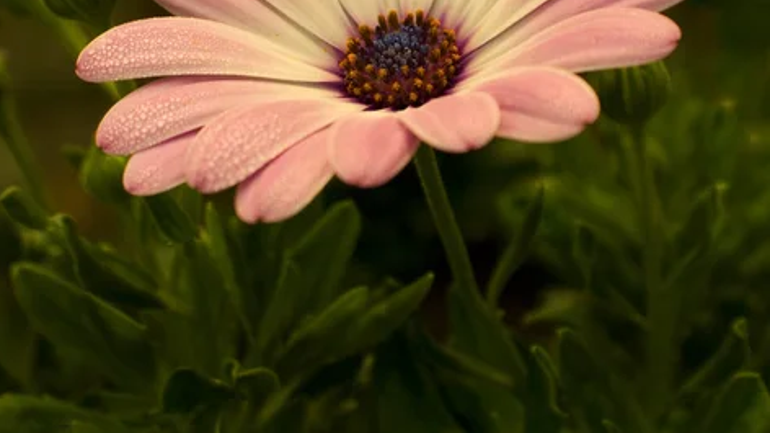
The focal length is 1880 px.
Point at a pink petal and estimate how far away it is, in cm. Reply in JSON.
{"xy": [188, 53], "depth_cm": 17.9}
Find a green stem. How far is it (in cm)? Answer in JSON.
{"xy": [651, 276], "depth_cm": 20.8}
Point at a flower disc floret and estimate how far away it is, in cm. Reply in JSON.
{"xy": [400, 61], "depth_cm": 19.6}
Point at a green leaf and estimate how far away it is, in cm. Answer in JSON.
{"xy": [84, 324], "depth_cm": 20.2}
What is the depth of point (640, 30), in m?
0.164
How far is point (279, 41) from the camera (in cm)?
19.4
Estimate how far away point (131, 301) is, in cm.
20.3
